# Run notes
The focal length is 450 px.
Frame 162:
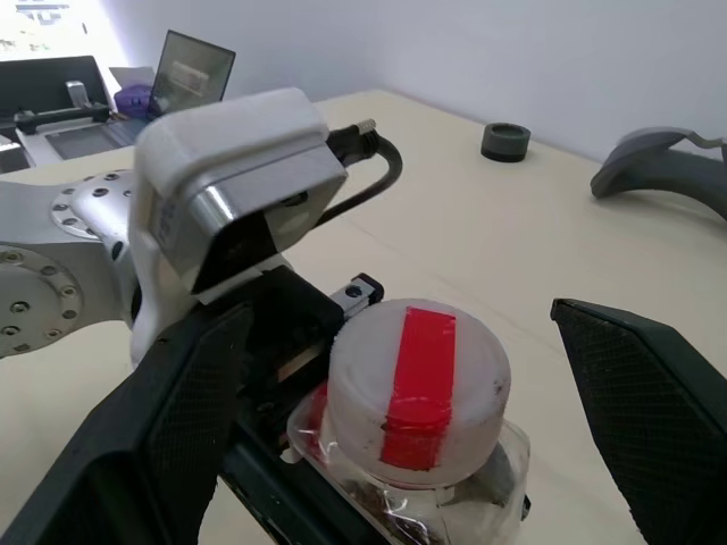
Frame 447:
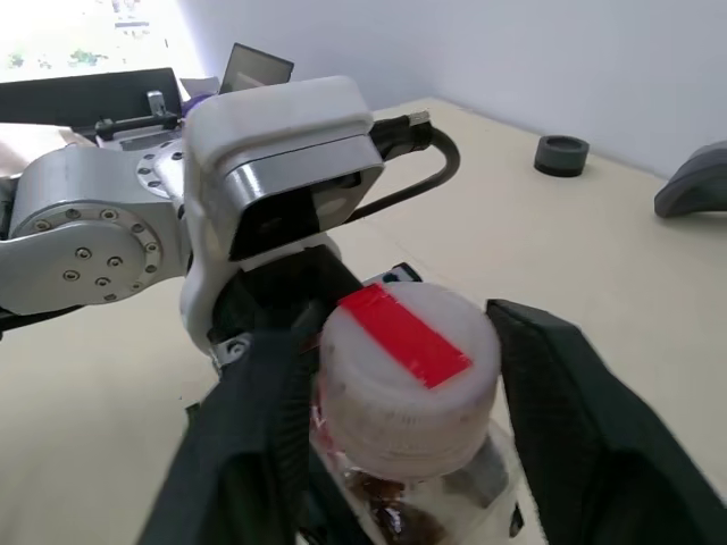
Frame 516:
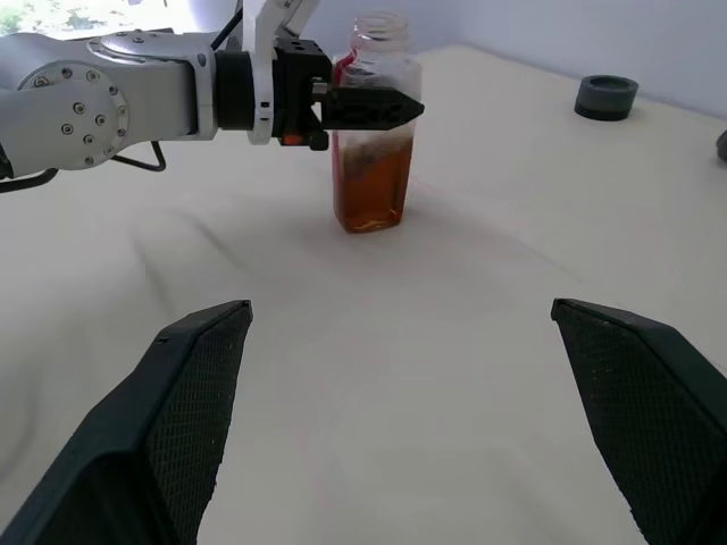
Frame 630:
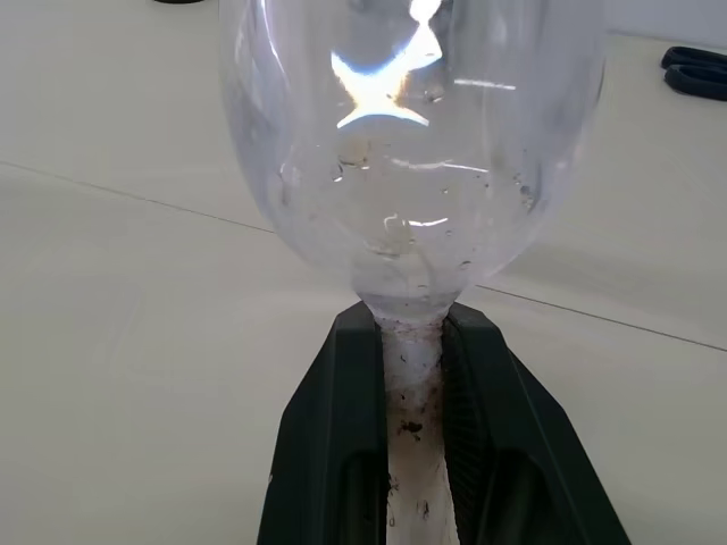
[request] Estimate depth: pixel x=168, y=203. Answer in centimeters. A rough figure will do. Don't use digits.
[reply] twenty-four centimetres
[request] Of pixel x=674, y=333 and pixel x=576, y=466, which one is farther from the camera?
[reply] pixel x=674, y=333
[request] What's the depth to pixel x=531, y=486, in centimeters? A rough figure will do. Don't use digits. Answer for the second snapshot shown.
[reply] eight centimetres
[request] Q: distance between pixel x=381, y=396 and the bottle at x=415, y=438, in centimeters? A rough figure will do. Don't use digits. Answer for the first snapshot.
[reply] one centimetre
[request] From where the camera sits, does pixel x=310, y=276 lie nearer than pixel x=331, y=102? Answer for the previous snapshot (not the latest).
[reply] no
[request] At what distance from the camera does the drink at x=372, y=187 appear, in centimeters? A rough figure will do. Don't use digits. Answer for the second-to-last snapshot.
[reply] thirty-four centimetres
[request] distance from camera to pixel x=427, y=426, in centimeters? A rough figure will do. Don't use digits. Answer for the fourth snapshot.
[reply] eight centimetres
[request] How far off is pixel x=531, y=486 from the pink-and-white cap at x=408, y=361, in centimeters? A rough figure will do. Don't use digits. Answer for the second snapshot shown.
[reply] three centimetres
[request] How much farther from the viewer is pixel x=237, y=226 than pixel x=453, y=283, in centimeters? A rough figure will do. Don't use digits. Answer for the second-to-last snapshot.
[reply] six centimetres
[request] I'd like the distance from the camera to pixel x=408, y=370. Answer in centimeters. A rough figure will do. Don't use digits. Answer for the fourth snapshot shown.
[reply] eight centimetres
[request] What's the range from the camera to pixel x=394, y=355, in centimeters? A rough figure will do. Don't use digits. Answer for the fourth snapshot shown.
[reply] eight centimetres
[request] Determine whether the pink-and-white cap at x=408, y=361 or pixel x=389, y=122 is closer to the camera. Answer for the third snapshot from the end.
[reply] the pink-and-white cap at x=408, y=361
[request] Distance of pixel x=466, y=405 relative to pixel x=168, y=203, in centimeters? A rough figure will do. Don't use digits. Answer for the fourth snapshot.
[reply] twenty-two centimetres
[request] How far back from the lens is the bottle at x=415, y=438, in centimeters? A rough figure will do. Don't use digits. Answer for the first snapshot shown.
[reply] eight centimetres
